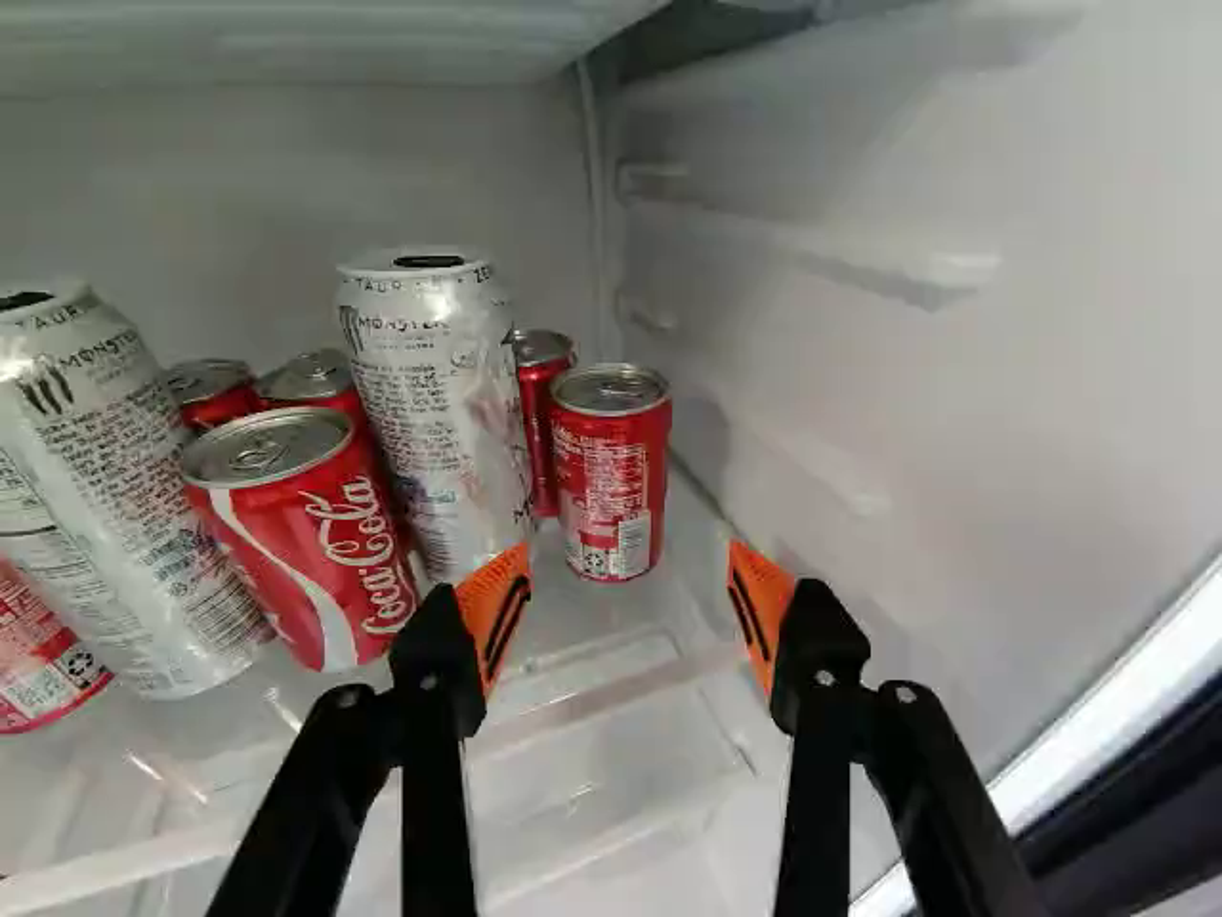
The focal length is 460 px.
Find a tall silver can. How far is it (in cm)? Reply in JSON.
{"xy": [434, 411], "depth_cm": 18.0}
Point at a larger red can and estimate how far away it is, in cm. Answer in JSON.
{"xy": [306, 543], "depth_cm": 16.0}
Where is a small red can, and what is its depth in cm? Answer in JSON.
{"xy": [611, 474], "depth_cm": 20.7}
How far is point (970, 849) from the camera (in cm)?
8.2
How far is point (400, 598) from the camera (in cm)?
20.3
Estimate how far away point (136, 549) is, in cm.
15.1
